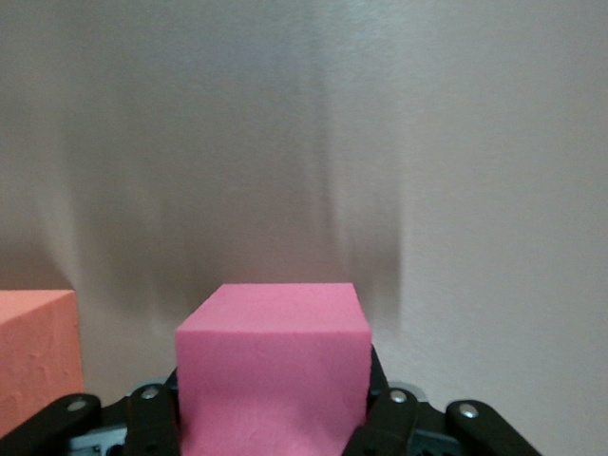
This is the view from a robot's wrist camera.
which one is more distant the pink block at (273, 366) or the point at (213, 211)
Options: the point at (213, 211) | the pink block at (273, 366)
the point at (213, 211)
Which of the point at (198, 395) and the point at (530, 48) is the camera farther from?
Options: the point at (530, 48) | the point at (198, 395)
the point at (530, 48)
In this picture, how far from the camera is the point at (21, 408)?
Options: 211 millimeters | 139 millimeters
139 millimeters
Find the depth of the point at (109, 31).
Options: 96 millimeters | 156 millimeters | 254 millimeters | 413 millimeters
156 millimeters
